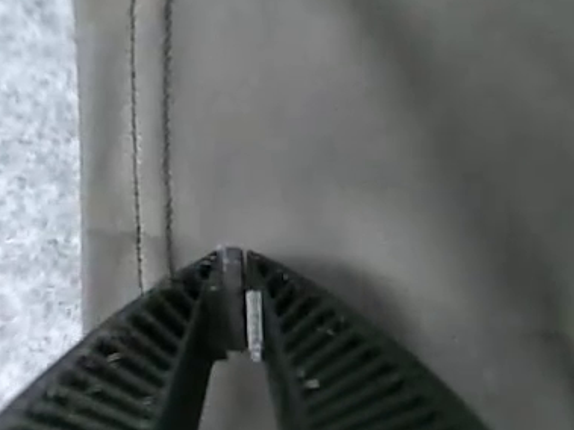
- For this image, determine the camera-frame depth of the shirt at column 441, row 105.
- Approx. 5.4 in
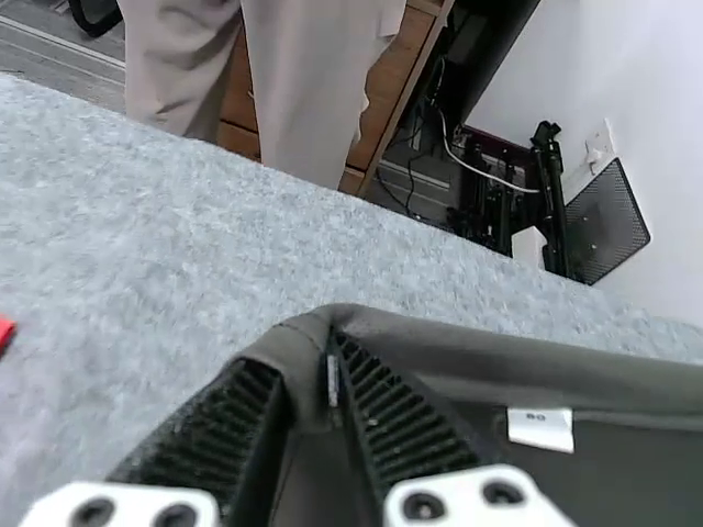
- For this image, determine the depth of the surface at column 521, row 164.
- Approx. 51.9 in
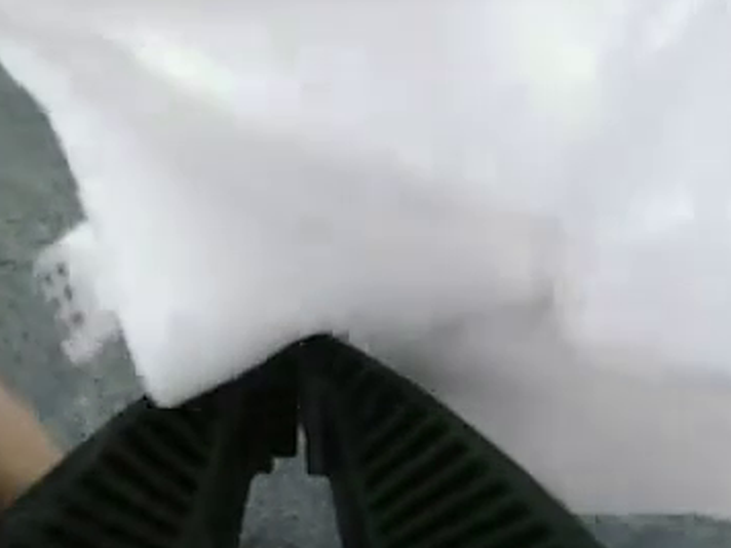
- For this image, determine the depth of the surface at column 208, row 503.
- Approx. 3.9 in
